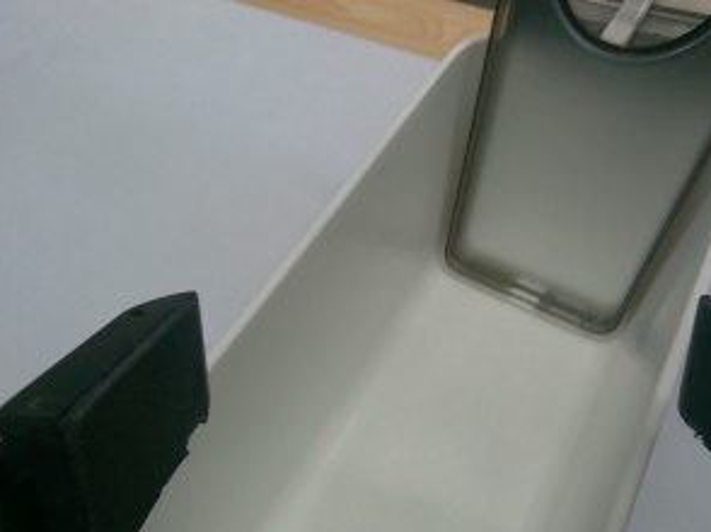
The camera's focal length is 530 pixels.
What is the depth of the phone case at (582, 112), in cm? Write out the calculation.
Actual span ≈ 8.0 cm
Edges: (484, 63), (700, 171)
Span in the image = √((700 - 484)² + (171 - 63)²) = 241 px
Distance = focal length × actual span / span in the image = 530 × 8.0 / 241 = 17.6 cm
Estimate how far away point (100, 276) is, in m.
0.26
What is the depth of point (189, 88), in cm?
34.1
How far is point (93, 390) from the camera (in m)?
0.06
